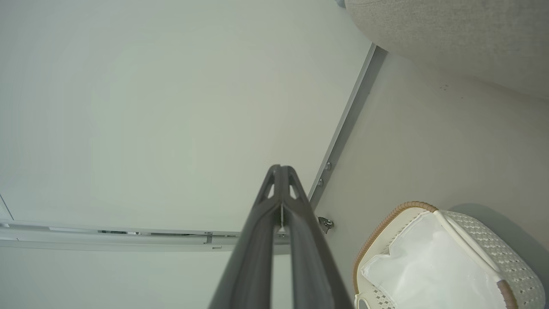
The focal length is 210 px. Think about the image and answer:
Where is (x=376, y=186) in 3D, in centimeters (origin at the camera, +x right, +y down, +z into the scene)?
(32.0, 10.6, 65.7)

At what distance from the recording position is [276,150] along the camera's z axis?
785mm

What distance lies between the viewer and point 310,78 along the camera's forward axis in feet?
2.186

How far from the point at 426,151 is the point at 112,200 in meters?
1.043

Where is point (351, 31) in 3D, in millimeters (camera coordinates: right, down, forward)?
(228, -356, 613)

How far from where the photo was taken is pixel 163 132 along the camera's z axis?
2.234ft

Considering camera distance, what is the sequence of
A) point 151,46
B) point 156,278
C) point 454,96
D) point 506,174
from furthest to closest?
point 156,278
point 151,46
point 454,96
point 506,174

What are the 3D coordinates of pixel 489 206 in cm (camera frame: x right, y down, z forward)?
(39.9, 9.9, 37.4)

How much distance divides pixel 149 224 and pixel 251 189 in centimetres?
45.9

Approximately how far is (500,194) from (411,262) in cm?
21.4

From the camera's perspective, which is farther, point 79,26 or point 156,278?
point 156,278

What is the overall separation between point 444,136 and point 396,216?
0.233m

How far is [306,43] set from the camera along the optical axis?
2.010ft

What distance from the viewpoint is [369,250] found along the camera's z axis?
1.530 feet

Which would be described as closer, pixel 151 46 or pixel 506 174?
pixel 506 174

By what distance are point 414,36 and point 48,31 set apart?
789 millimetres

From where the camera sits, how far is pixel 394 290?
0.464 meters

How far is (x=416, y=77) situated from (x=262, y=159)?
54.5cm

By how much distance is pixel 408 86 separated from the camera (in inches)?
23.28

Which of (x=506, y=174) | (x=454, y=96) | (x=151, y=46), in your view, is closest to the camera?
(x=506, y=174)

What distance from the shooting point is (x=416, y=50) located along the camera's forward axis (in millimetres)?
292

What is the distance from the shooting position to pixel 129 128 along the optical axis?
0.654 metres

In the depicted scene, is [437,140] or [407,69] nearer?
[437,140]
